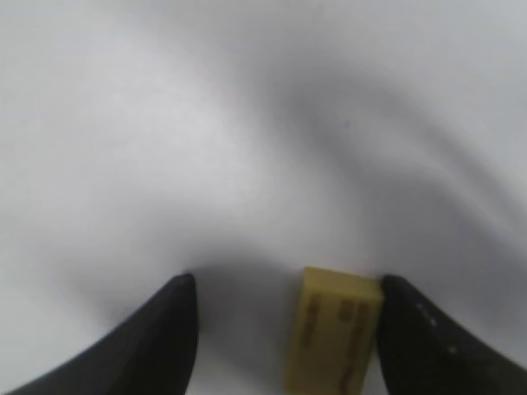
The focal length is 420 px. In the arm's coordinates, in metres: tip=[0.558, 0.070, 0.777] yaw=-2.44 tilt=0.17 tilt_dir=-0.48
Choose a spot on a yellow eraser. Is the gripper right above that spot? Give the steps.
Yellow eraser: pixel (335, 346)
Spot straight below the gripper: (286, 313)
Error right in the picture ≈ 0.014 m
Error up in the picture ≈ -0.004 m
Picture right, in the arm's axes = (cos(yaw), sin(yaw)) = (cos(-2.44), sin(-2.44)) = (-0.764, -0.645)
Picture up, in the arm's axes = (-sin(yaw), cos(yaw)) = (0.645, -0.764)
Move = error right · picture right + error up · picture up = 0.014 · (-0.764, -0.645) + (-0.004) · (0.645, -0.764) = (-0.013, -0.006) m
New position = tip + move = (0.558, 0.070) + (-0.013, -0.006) = (0.545, 0.064) m
Distance to move = √((-0.013)² + (-0.006)²) = 0.014 m
Lined up (within 0.02 m)? 0.014 < 0.02, so yes
